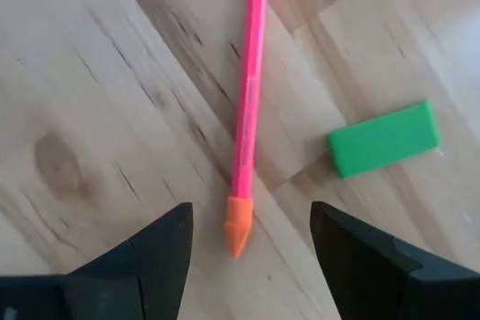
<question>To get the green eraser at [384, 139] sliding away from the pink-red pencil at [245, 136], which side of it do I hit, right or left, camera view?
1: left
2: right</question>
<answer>1</answer>
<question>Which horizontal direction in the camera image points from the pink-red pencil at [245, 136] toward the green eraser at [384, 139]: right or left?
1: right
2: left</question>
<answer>1</answer>
